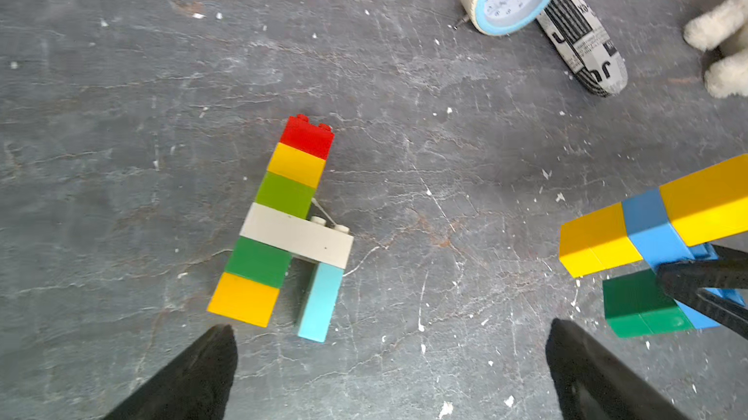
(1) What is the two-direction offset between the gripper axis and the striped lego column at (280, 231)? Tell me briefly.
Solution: Move 6.6 cm left and 3.3 cm down.
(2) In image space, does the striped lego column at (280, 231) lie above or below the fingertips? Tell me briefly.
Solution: The striped lego column at (280, 231) appears above the fingertips in the picture.
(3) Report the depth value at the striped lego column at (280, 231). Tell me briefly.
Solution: The depth is 19.3 cm.
